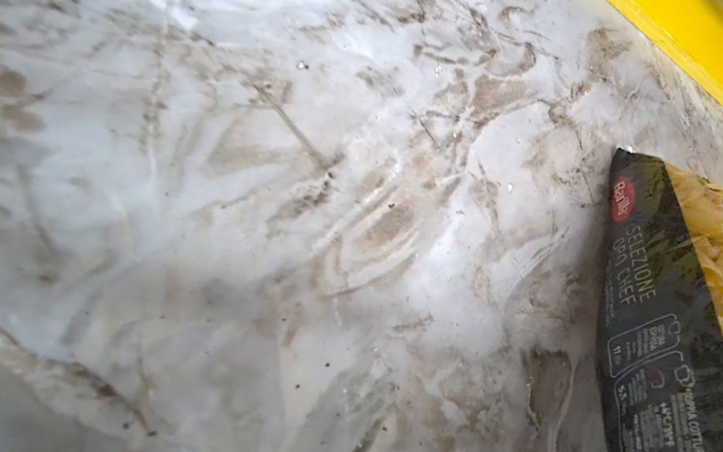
Q1. Roughly how far is point (280,365) from point (310,416) in the actual scene?
A1. Approximately 0.018 meters.

Q2. Roughly how far is point (382,303) from point (315,143) in the actual scene?
A2. Approximately 0.058 meters.

Q3. Roughly how far is point (454,187) from point (345,231) in the actual scene?
A3. Approximately 0.057 meters.

